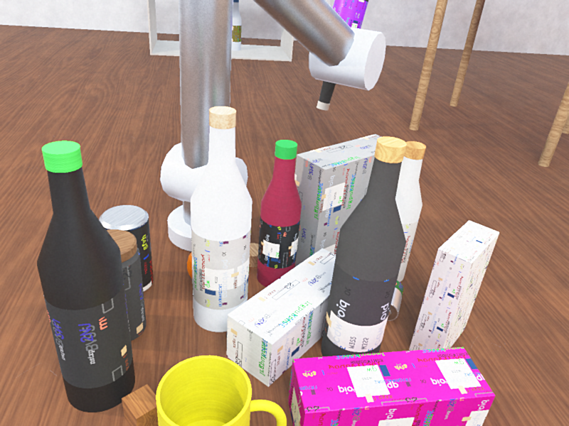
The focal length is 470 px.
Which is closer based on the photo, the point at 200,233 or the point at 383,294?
the point at 383,294

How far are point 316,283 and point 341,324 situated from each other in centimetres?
8.3

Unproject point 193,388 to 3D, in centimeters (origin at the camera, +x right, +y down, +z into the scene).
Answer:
(-9.5, 18.3, 48.8)

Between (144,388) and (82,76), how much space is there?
1483 millimetres

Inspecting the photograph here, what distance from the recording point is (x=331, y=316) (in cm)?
57.6

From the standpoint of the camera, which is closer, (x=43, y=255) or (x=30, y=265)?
(x=43, y=255)

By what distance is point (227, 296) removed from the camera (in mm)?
614

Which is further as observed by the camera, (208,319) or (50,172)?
(208,319)

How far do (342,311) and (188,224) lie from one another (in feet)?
1.18

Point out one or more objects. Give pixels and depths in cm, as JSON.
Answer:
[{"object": "bottle", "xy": [367, 261], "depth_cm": 51.0}, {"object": "box", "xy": [389, 390], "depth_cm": 49.3}, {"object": "block", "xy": [141, 407], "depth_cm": 49.5}]

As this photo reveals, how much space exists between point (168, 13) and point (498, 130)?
1.84 metres

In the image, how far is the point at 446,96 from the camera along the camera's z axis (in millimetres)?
1842

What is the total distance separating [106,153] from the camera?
112.9cm

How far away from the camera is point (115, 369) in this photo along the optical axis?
506mm

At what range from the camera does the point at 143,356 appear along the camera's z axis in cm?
59.6

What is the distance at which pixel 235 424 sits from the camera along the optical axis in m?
0.41

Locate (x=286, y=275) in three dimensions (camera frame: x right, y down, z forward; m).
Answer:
(0.002, 0.087, 0.645)

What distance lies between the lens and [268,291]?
613mm
